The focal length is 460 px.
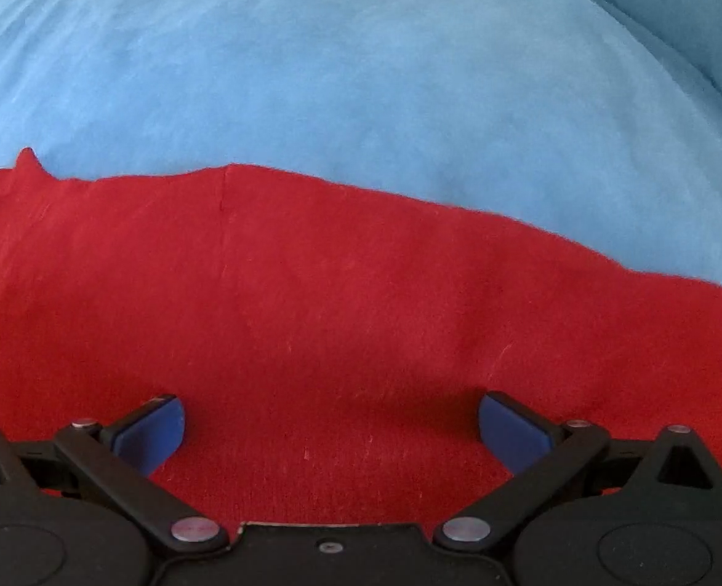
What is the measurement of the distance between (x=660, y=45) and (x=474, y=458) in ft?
1.049

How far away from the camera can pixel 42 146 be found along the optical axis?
0.650 ft

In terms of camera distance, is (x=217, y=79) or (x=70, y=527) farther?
(x=217, y=79)

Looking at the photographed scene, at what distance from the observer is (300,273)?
151mm

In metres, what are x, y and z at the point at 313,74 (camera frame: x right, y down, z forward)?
(-0.024, -0.115, 0.220)

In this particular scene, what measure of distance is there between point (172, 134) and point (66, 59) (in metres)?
0.161

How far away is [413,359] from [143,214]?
118mm

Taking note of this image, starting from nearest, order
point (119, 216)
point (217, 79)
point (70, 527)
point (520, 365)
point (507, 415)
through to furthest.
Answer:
point (70, 527) < point (507, 415) < point (520, 365) < point (119, 216) < point (217, 79)

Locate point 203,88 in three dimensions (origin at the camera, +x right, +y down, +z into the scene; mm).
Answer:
(-83, -110, 217)

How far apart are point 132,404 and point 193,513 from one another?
0.083 meters

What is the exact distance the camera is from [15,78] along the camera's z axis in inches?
9.65

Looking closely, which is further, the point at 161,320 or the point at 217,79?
the point at 217,79

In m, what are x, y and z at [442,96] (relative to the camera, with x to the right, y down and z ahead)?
(0.041, -0.097, 0.210)

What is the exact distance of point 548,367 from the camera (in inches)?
5.44

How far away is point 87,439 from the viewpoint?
0.081 meters

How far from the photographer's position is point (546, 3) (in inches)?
10.58

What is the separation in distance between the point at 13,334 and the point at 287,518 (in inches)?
4.92

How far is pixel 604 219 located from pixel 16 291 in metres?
0.247

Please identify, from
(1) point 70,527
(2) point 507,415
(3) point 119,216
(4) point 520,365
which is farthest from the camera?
(3) point 119,216

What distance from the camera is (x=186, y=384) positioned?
0.442ft

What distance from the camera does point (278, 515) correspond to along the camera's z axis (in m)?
0.118

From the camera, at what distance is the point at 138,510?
6.1 centimetres
